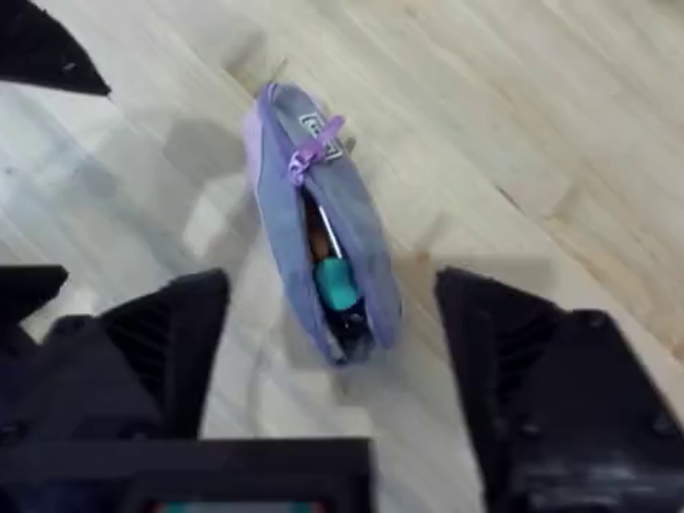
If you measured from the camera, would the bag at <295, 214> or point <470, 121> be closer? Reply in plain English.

The bag at <295, 214> is nearer.

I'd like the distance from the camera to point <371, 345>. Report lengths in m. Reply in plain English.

About 0.41 meters.

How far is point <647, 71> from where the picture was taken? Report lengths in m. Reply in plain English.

The depth is 0.44 meters.

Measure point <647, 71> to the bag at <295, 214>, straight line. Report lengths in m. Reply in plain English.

About 0.32 meters.

